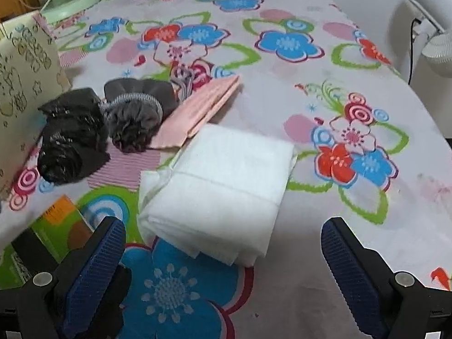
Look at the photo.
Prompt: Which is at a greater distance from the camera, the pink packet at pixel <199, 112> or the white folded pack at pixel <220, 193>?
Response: the pink packet

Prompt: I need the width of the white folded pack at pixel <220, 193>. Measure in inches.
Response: roughly 3.0 in

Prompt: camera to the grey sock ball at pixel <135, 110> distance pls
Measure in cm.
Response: roughly 19.2 cm

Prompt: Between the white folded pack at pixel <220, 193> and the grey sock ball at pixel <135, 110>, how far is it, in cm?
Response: roughly 8.9 cm

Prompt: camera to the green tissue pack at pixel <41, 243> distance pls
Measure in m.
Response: roughly 0.127 m

